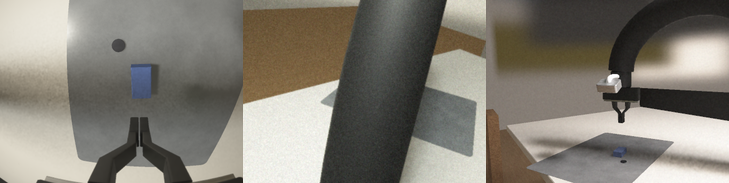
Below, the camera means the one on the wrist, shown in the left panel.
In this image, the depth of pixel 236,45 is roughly 0.186 metres.
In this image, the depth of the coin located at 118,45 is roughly 0.203 metres.
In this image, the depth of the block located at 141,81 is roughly 0.206 metres.
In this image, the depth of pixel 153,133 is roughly 0.269 metres.
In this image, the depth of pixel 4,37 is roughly 0.208 metres.
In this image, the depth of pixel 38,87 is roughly 0.245 metres.
